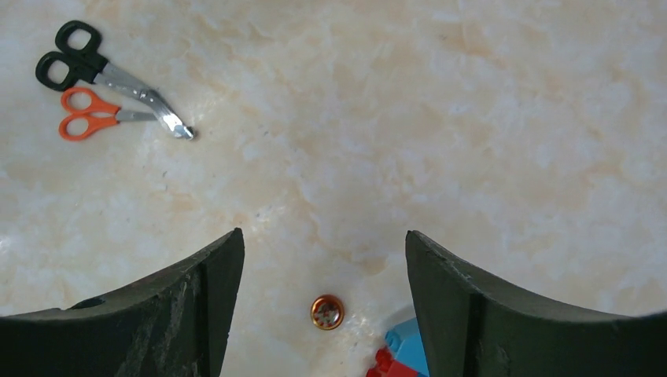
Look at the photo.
> To get my fingers lined up with the scissors near x=121, y=115, which way and how far do I move sideways? Say it as you would aloud.
seventeen centimetres to the left
> Does the TCP fall short of the scissors near x=121, y=115 after 11 centimetres along its heading? Answer yes or no.
yes
